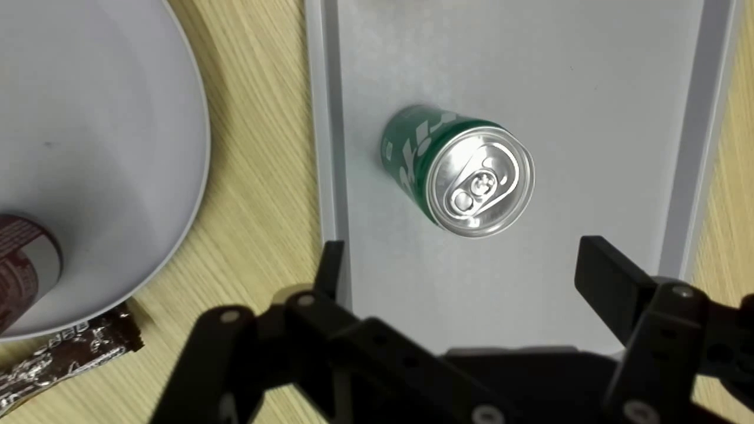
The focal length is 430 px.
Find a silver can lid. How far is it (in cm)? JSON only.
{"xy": [480, 181], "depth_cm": 19.6}
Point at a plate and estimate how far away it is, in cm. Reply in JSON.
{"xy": [106, 116], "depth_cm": 25.5}
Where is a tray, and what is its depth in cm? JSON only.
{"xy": [595, 74], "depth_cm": 31.0}
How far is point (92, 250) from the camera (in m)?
0.269
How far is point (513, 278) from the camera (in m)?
0.347
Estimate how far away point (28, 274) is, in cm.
23.4
